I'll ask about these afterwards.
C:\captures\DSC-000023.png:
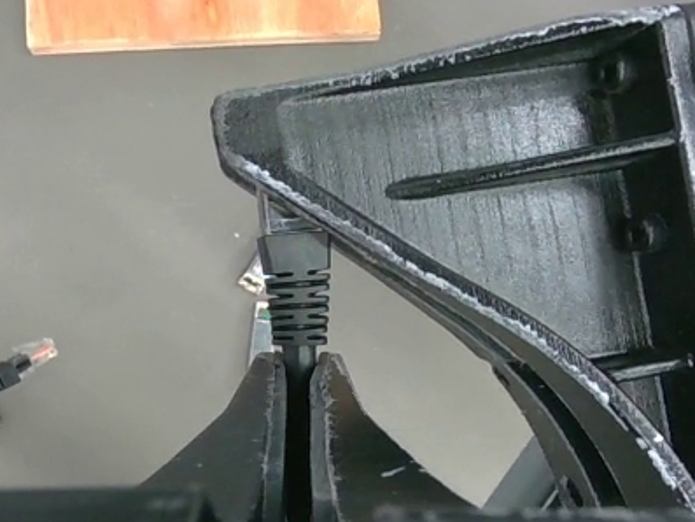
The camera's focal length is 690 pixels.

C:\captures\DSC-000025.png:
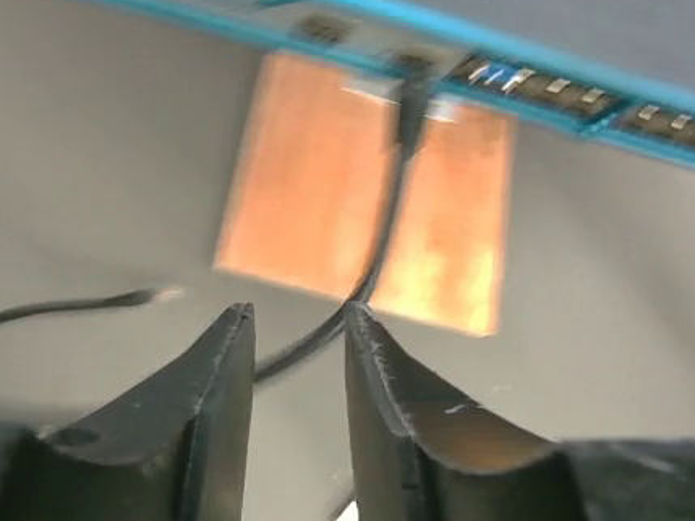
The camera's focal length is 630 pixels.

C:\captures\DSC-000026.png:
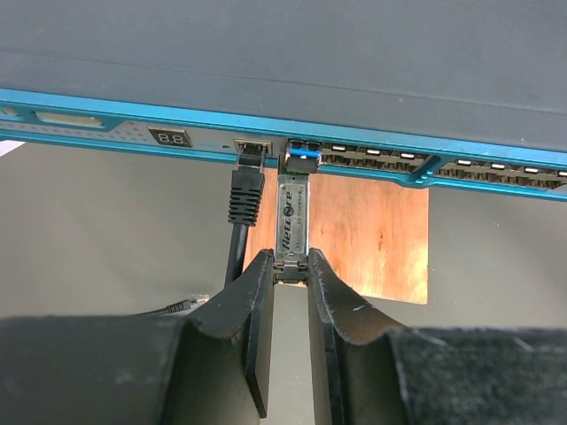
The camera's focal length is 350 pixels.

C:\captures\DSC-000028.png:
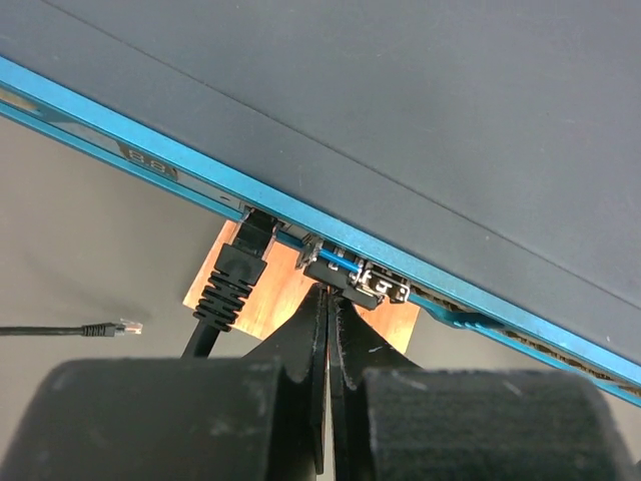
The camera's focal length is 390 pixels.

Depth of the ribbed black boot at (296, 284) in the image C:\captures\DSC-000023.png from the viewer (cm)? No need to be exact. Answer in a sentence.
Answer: Seen from the camera, the ribbed black boot at (296, 284) in the image C:\captures\DSC-000023.png lies at a depth of 13 cm.
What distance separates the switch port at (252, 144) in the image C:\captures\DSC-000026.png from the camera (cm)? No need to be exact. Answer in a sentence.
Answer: From the lens, the switch port at (252, 144) in the image C:\captures\DSC-000026.png is about 15 cm away.
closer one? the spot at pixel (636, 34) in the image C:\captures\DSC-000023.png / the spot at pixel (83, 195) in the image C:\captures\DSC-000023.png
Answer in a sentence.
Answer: Of the spot at pixel (636, 34) in the image C:\captures\DSC-000023.png and the spot at pixel (83, 195) in the image C:\captures\DSC-000023.png, the one in front from the camera's view is the spot at pixel (636, 34) in the image C:\captures\DSC-000023.png.
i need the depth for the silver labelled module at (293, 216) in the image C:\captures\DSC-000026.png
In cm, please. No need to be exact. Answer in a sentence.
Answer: Relative to the camera, the silver labelled module at (293, 216) in the image C:\captures\DSC-000026.png sits at a depth of 14 cm.
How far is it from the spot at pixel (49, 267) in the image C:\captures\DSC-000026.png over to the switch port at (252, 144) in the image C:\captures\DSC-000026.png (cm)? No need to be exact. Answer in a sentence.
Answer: The spot at pixel (49, 267) in the image C:\captures\DSC-000026.png and the switch port at (252, 144) in the image C:\captures\DSC-000026.png are 36 cm apart.
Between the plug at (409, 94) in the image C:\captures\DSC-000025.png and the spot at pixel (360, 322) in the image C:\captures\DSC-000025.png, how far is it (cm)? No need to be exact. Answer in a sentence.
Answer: Measured in 3D, the distance from the spot at pixel (360, 322) in the image C:\captures\DSC-000025.png to the plug at (409, 94) in the image C:\captures\DSC-000025.png is 11 cm.
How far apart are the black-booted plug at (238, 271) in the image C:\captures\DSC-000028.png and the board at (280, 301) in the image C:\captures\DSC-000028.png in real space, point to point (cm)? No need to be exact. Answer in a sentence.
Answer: In the real scene, the black-booted plug at (238, 271) in the image C:\captures\DSC-000028.png and the board at (280, 301) in the image C:\captures\DSC-000028.png are separated by 27 cm, point to point.
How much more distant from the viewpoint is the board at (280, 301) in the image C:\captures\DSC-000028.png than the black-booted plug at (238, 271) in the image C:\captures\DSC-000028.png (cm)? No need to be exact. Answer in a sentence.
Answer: Measured from the camera, the board at (280, 301) in the image C:\captures\DSC-000028.png sits behind the black-booted plug at (238, 271) in the image C:\captures\DSC-000028.png by 27 cm.
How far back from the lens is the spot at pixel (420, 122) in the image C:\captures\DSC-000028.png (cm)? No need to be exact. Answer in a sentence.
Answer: The spot at pixel (420, 122) in the image C:\captures\DSC-000028.png lies at roughly 10 cm from the camera.
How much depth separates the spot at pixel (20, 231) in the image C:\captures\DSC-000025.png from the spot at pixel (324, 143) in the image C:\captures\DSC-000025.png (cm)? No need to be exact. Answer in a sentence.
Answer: The camera's distance to the spot at pixel (324, 143) in the image C:\captures\DSC-000025.png is greater than its distance to the spot at pixel (20, 231) in the image C:\captures\DSC-000025.png by 9 cm.
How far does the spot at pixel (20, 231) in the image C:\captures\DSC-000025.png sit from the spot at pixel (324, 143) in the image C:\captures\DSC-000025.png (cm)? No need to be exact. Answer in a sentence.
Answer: The Euclidean distance from the spot at pixel (324, 143) in the image C:\captures\DSC-000025.png to the spot at pixel (20, 231) in the image C:\captures\DSC-000025.png measures 24 cm.
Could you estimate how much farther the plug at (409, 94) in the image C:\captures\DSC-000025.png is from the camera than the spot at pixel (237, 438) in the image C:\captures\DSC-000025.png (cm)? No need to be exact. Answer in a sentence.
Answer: From the viewpoint, the plug at (409, 94) in the image C:\captures\DSC-000025.png is farther than the spot at pixel (237, 438) in the image C:\captures\DSC-000025.png by approximately 10 cm.
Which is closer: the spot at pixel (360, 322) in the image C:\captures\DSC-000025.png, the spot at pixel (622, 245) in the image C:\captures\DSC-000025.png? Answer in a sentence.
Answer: From the camera's viewpoint, the closer of the spot at pixel (360, 322) in the image C:\captures\DSC-000025.png and the spot at pixel (622, 245) in the image C:\captures\DSC-000025.png is the spot at pixel (360, 322) in the image C:\captures\DSC-000025.png.
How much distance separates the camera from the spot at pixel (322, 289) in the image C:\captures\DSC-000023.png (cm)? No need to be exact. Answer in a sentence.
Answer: The picture puts the spot at pixel (322, 289) in the image C:\captures\DSC-000023.png at a depth of 13 cm.
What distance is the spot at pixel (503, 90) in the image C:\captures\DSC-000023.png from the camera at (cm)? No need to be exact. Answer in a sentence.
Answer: The camera is separated from the spot at pixel (503, 90) in the image C:\captures\DSC-000023.png by 13 cm.
